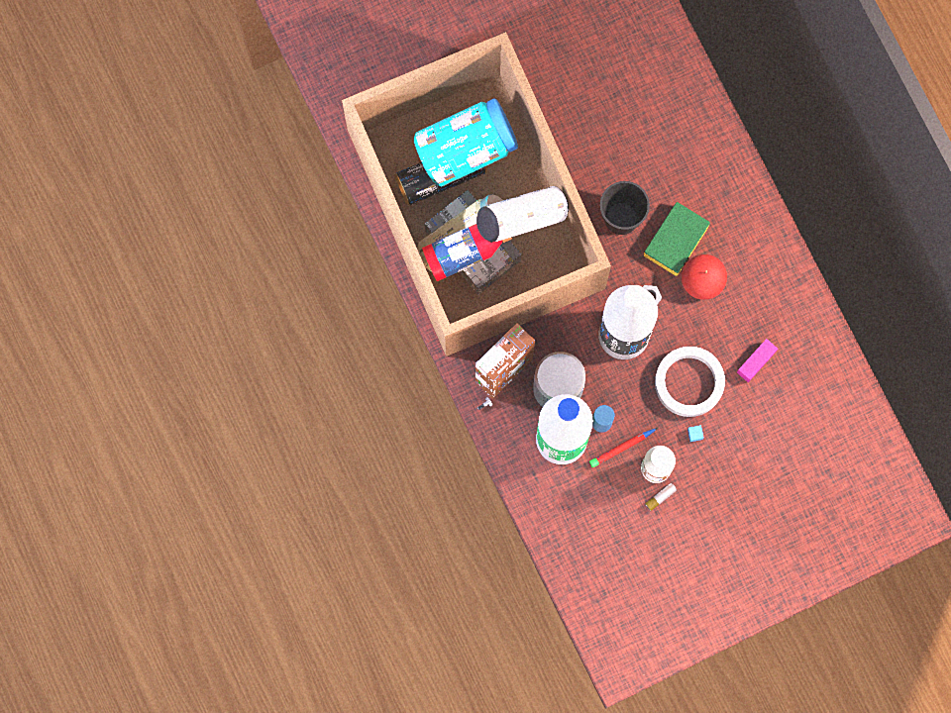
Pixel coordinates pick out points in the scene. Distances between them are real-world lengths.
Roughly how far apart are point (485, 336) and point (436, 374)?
86.2cm

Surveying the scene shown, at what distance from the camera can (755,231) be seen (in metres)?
4.040

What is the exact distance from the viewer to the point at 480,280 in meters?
3.971

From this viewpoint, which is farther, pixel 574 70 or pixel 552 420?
pixel 574 70

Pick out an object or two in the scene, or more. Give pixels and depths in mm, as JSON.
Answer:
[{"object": "jar", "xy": [465, 142], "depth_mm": 3905}, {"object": "marker", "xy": [620, 448], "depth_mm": 3972}]

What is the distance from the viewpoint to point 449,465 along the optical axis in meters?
4.810

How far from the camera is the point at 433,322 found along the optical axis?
13.010 feet

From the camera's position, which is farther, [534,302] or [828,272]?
[828,272]

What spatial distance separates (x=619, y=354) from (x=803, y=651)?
1017mm

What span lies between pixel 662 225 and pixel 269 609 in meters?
1.183

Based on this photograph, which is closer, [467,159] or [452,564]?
[467,159]

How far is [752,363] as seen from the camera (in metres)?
3.977

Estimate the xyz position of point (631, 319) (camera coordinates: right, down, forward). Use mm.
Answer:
(220, -52, 3784)

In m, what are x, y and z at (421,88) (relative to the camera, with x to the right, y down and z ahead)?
(-0.080, -0.396, 3.966)

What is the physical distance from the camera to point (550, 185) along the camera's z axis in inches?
159.10

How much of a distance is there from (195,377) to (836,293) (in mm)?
1162

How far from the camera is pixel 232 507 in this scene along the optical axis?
479.7cm

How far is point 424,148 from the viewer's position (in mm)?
3915
